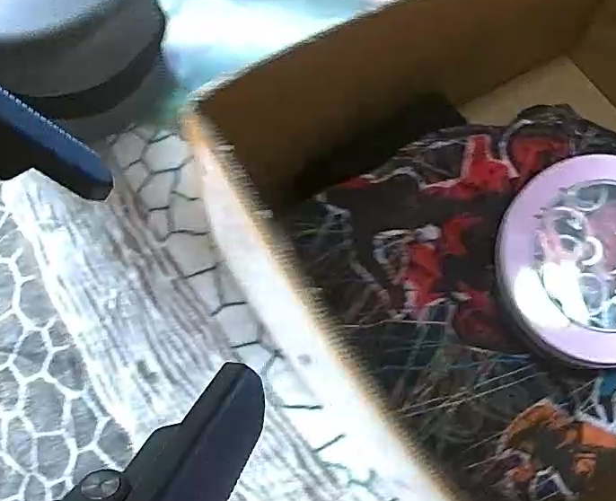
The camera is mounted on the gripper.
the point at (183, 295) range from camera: 347 millimetres
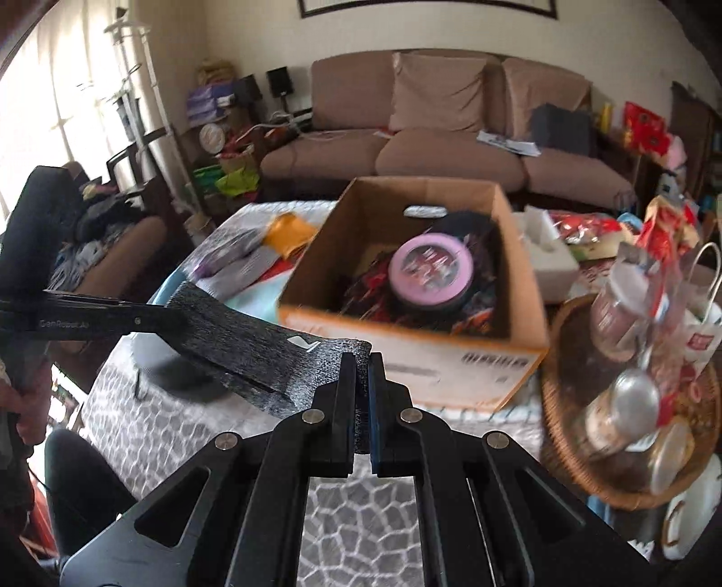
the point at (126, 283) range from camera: 819 millimetres
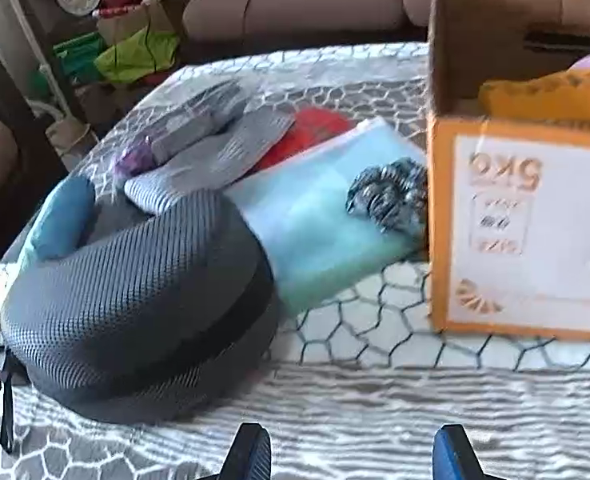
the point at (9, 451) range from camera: 334 millimetres
